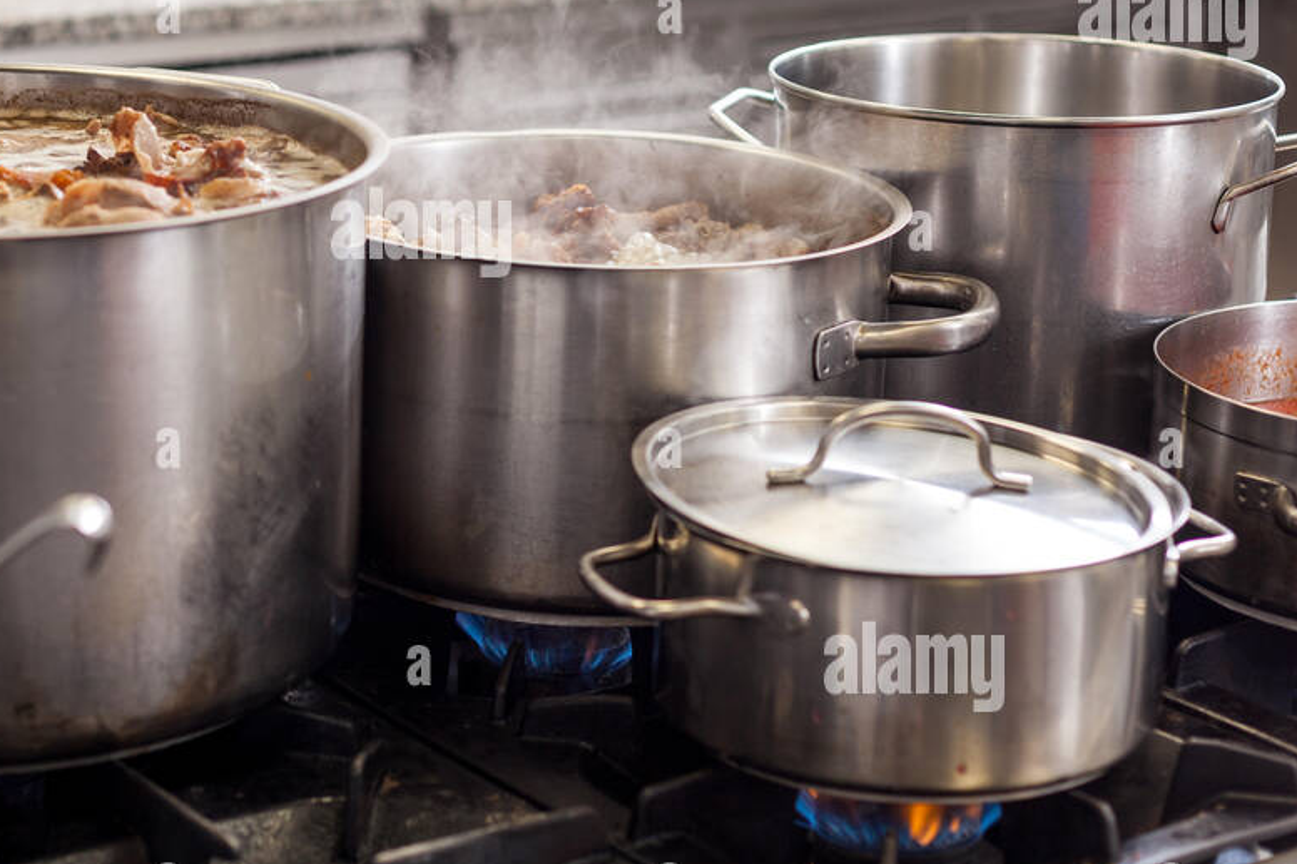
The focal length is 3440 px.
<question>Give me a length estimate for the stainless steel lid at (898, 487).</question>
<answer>about 0.26 metres</answer>
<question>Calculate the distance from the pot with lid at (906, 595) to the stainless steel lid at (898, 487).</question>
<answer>about 0.14 metres</answer>
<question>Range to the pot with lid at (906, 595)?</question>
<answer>about 1.51 metres</answer>
